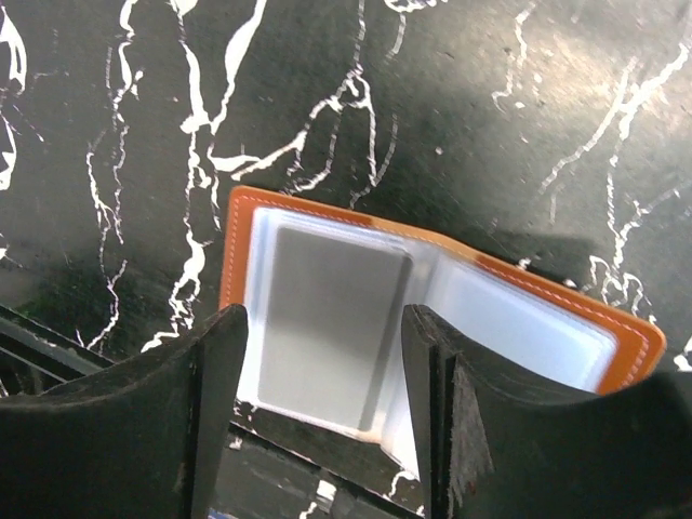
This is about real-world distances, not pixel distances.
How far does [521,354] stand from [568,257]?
3.9 centimetres

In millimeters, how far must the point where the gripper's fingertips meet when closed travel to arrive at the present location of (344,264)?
28

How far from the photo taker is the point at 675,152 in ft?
0.436

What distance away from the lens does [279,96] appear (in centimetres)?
15.8

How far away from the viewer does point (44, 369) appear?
23.8 cm

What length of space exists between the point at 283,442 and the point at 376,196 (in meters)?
0.135

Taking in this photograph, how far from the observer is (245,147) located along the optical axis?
167 mm

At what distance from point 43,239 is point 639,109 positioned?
257mm

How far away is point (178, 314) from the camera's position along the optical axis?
20.4cm

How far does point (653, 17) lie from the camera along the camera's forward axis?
0.123m

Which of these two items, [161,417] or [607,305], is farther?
[607,305]

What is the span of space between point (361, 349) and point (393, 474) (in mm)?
71

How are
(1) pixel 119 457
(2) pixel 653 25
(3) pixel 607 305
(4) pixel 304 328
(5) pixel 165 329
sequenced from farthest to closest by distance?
1. (5) pixel 165 329
2. (4) pixel 304 328
3. (3) pixel 607 305
4. (2) pixel 653 25
5. (1) pixel 119 457

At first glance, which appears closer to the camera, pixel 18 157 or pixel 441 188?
pixel 441 188

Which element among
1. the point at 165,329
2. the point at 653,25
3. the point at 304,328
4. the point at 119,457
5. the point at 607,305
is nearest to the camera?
the point at 119,457

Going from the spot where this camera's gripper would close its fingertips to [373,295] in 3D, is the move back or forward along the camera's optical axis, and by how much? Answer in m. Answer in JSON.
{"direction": "forward", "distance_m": 0.023}

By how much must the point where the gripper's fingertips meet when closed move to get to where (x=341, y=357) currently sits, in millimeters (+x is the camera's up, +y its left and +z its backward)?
(-24, -6, -36)

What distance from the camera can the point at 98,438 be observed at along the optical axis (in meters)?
0.054

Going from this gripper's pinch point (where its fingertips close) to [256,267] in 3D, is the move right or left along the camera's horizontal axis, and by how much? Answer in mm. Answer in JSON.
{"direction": "left", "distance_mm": 30}

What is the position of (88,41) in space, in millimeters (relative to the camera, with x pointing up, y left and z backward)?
(89, 104, -169)

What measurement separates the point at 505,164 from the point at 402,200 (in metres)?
0.038

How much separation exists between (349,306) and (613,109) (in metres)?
0.115

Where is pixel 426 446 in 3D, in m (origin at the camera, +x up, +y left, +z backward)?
(-0.047, -0.020, -0.108)

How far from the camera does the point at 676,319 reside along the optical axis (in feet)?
0.490

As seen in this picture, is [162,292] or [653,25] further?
[162,292]

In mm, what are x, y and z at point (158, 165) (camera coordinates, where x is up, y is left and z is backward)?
(41, 80, -180)

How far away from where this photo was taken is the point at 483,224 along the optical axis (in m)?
0.155
